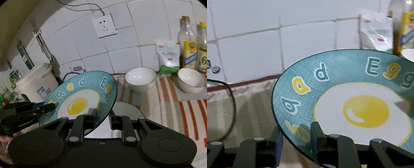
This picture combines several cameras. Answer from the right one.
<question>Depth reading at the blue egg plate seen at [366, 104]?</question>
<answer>20.9 centimeters</answer>
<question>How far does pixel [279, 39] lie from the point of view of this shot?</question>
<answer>46.2 centimeters</answer>
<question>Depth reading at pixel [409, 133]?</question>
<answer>17.4 centimeters</answer>
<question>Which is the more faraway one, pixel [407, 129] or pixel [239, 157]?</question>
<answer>Pixel [407, 129]</answer>
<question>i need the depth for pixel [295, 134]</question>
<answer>15.8 centimeters</answer>
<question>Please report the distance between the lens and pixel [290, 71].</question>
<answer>22.1 centimeters</answer>
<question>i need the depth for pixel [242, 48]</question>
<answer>43.6 centimeters</answer>
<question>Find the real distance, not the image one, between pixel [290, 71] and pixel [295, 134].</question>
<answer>8.4 centimeters</answer>
